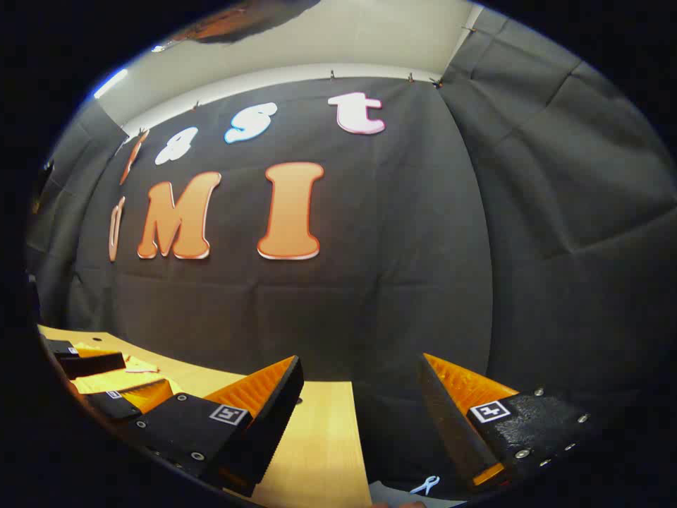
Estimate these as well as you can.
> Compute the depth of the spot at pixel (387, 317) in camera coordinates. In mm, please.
515
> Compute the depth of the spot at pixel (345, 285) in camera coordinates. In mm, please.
536
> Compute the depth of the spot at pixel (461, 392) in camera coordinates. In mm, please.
81
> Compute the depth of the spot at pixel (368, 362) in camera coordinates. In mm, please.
504
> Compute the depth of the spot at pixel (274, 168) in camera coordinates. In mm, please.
586
